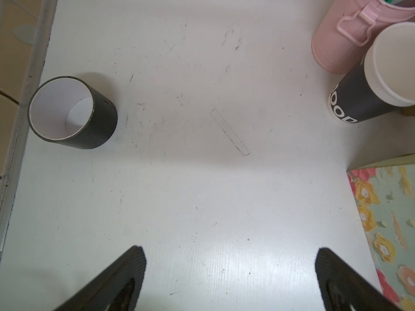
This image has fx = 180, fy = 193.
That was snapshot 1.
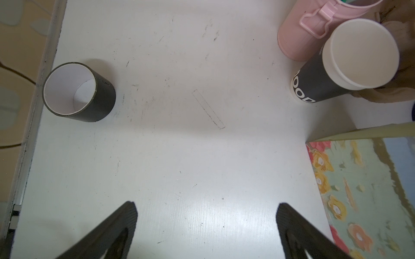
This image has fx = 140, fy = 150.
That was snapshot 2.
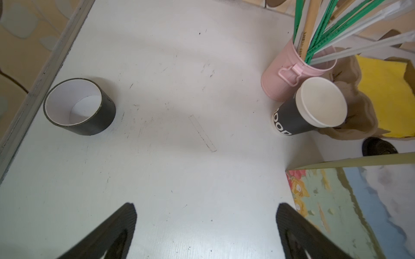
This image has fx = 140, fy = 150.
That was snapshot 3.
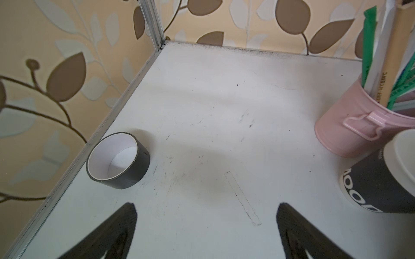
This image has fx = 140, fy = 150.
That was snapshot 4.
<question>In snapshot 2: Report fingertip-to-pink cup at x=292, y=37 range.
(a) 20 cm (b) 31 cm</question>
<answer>b</answer>
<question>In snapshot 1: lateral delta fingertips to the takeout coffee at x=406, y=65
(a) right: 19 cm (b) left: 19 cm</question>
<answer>a</answer>
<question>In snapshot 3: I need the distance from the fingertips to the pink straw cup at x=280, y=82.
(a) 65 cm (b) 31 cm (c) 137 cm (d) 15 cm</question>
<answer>b</answer>
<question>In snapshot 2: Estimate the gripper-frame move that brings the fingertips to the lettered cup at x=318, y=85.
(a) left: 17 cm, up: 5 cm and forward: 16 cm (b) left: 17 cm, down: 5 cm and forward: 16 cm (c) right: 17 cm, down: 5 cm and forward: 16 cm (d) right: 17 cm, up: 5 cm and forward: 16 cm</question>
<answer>d</answer>
